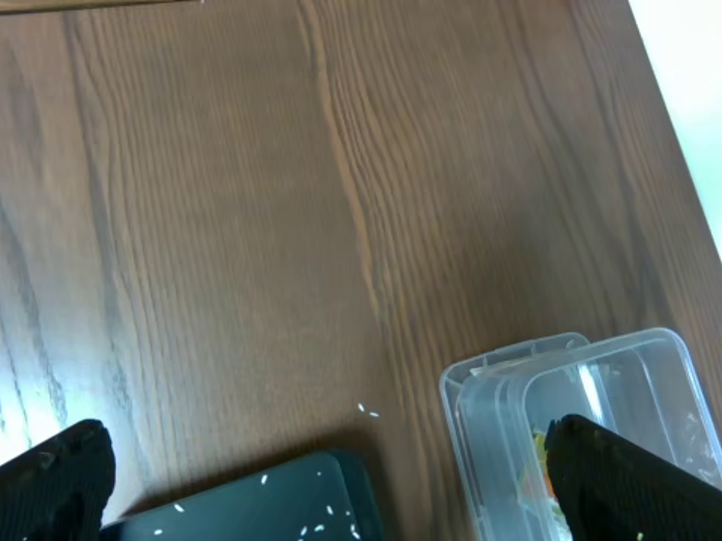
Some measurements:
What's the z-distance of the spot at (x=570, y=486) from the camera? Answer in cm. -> 9.1 centimetres
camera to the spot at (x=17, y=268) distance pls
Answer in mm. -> 331 millimetres
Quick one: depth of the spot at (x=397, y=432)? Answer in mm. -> 380 millimetres
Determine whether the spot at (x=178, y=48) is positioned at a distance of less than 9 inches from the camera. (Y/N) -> N
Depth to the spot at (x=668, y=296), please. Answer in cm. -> 47.1 centimetres
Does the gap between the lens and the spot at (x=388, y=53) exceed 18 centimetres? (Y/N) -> Y
